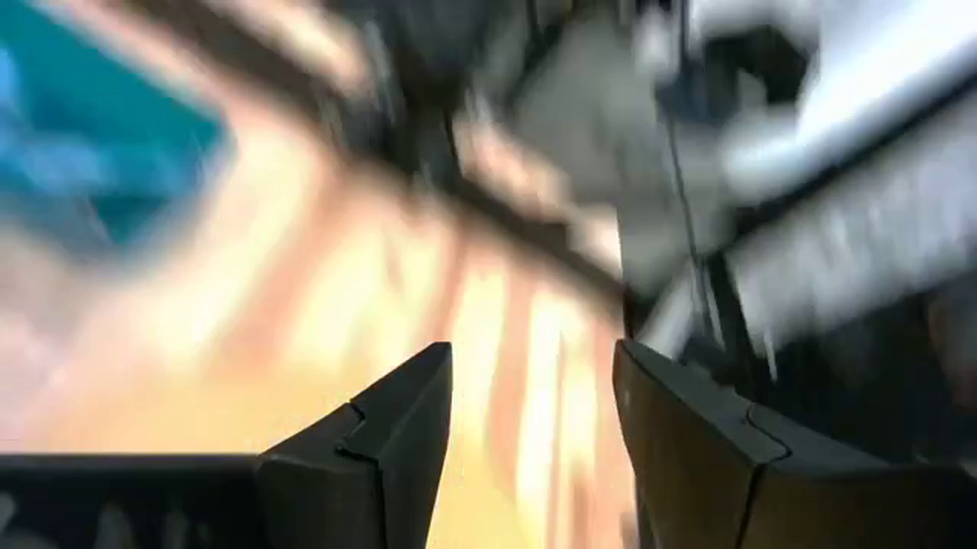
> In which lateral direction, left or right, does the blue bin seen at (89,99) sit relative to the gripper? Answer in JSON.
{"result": "left"}
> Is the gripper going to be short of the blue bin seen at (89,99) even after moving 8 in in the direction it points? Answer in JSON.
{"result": true}
